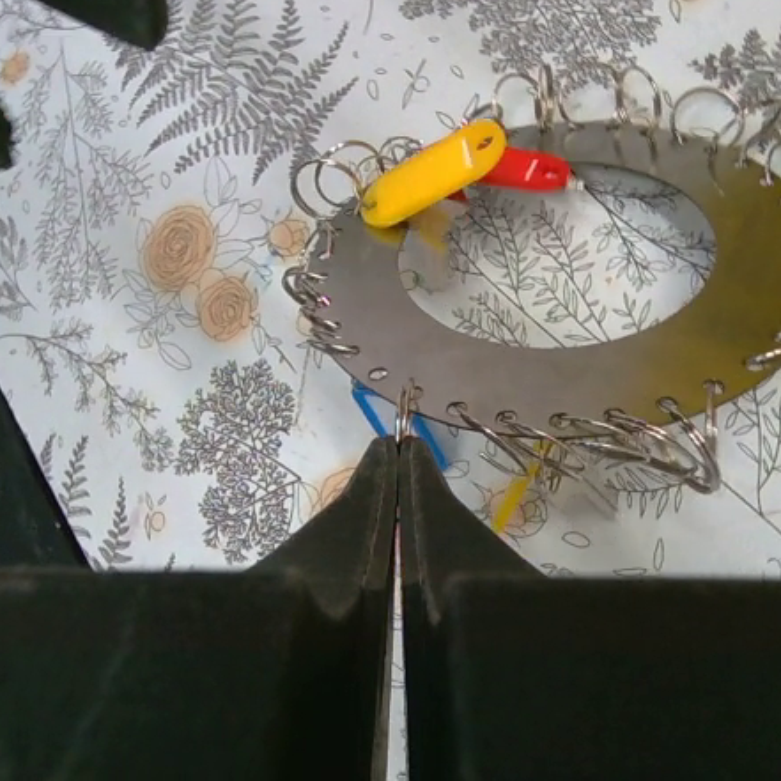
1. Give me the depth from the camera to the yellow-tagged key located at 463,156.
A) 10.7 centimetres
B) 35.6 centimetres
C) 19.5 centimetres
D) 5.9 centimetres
C) 19.5 centimetres
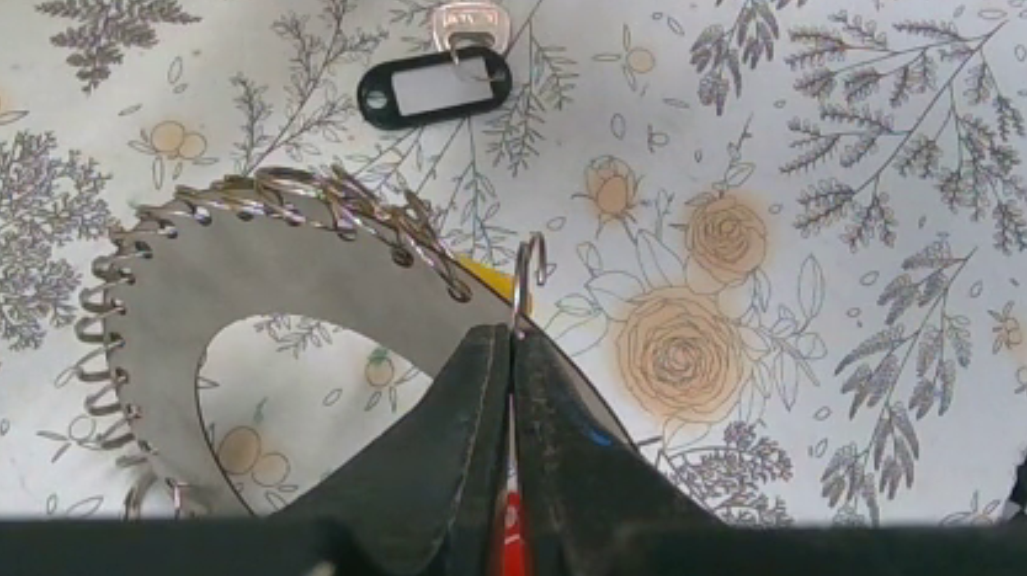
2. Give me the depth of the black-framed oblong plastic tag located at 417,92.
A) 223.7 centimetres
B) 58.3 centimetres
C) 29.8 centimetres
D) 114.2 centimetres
C) 29.8 centimetres
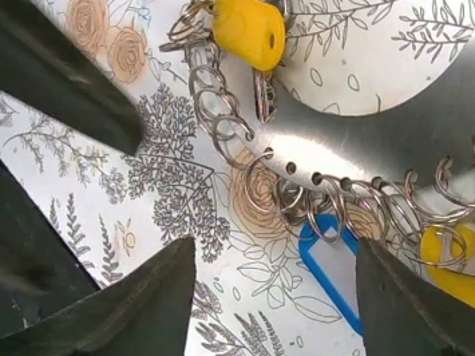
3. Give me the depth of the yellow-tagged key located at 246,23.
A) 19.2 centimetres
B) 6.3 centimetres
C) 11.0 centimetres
A) 19.2 centimetres
